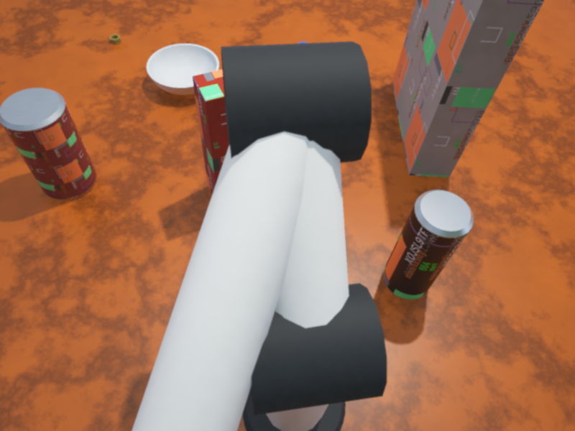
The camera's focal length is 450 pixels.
- I need to know which of the can located at (427, 243) and point (106, 168) is farther from the camera.
= point (106, 168)
- I wonder if the bowl located at (180, 67) is further away from the camera than point (506, 54). True or false?
= True
- Find the distance between point (305, 170) and the camera. Report lengths in cm. Just the number.
= 24.1
- From where the camera stands, is point (563, 424) or point (390, 167) closer?
= point (563, 424)
- How much distance separates the camera from point (187, 64), in cm? Just the number.
= 69.9
- What's the depth to point (448, 165), in cm? Just the number.
= 58.2
- Checking: how far is the bowl located at (180, 67) from the can located at (427, 243), in cm? Just the number.
= 49.0
